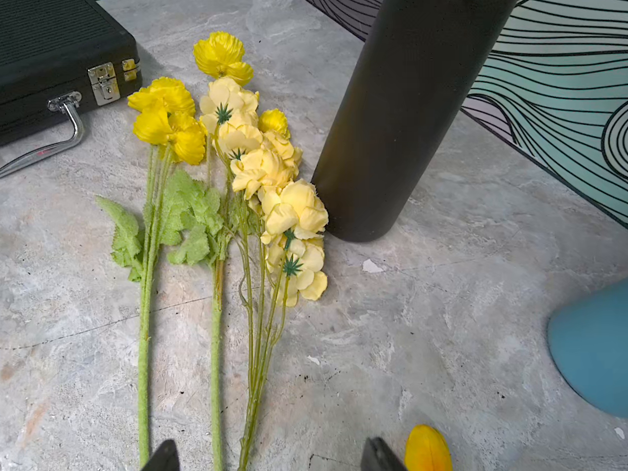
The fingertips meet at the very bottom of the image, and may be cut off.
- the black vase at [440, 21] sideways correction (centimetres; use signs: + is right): +10
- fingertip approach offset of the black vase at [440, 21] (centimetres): 18
